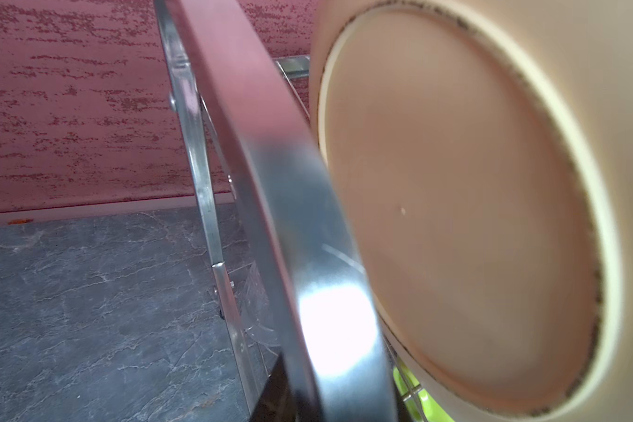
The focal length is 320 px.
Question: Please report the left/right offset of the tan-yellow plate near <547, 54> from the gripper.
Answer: About 3.7 centimetres to the right, I think.

